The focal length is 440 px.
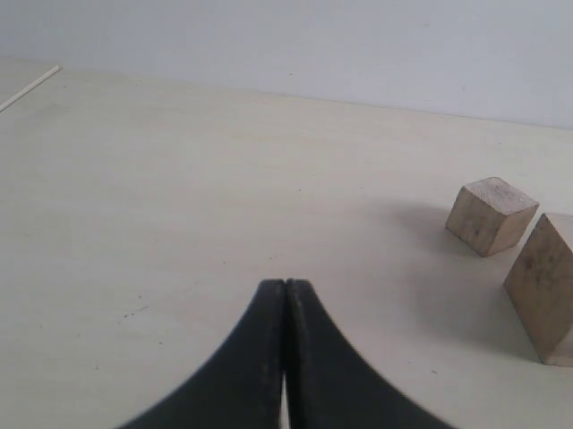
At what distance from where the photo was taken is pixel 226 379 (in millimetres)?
71

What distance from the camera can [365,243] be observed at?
0.401 m

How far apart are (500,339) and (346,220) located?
0.535 feet

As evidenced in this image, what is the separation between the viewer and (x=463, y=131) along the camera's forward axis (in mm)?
620

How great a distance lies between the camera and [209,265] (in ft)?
1.196

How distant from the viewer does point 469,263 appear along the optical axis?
389 mm

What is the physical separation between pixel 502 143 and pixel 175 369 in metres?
0.519

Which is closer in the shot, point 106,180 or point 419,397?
point 419,397

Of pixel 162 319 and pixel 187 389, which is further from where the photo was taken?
pixel 162 319

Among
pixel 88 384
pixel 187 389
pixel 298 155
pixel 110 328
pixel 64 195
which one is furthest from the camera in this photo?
pixel 298 155

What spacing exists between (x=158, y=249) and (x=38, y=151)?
0.717 ft

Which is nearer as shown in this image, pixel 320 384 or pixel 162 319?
pixel 320 384

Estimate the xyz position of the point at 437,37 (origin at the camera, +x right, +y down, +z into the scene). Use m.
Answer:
(0.208, -0.214, 0.607)

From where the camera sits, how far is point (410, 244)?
0.405 metres

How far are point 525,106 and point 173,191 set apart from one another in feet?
1.723

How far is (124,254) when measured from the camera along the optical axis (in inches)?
14.55

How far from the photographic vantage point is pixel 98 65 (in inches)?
26.93

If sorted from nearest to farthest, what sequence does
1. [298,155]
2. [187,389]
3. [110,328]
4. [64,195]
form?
[187,389]
[110,328]
[64,195]
[298,155]

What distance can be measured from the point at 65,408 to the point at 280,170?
307 millimetres

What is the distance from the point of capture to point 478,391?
287 mm

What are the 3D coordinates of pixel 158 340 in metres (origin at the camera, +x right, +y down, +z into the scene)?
(-0.086, 0.100, 0.304)

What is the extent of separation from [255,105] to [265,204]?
242 millimetres

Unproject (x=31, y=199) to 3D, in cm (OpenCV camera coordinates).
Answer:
(-23.8, 0.5, 41.9)
